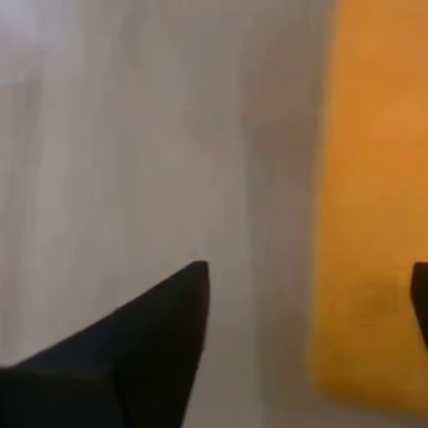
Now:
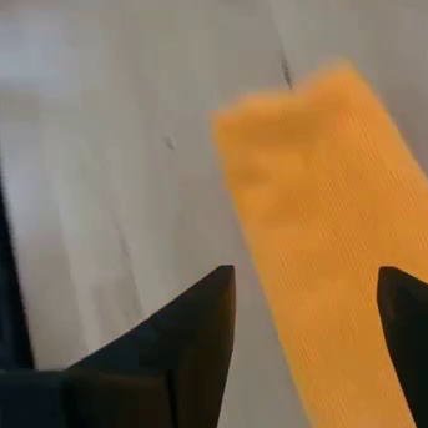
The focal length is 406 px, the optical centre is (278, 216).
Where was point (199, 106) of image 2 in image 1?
out of view
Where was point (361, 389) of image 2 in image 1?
[332, 274]
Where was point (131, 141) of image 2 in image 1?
out of view
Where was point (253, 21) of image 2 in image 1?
out of view
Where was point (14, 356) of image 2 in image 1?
out of view
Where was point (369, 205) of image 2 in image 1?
[410, 35]
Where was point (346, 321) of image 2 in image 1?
[335, 178]
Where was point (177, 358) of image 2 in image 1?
on the gripper
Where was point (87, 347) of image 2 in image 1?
out of view
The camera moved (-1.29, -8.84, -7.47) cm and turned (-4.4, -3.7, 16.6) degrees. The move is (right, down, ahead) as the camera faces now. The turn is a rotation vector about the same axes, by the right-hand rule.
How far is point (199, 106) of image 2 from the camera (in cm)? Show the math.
In image 1: out of view, so can't triangulate
Depth ~ 27.3 cm
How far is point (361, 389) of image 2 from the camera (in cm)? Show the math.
In image 1: (332, 274)
Lens distortion: small
Corrected for the turn = (332, 274) rotated by (4.4, 3.7, -16.6) degrees = (368, 222)
Parallax in y = 222 - 389 = -167 px
Pixels from centre = 222 - 216 = 6 px
Depth = (focal length * move down - pixels from centre * move ahead) / parallax = (406 * (-8.84) - 6 * (-7.47)) / (-167) = (-3589.04 - (-44.82)) / (-167) = -3544.22 / (-167) = 21.2 cm
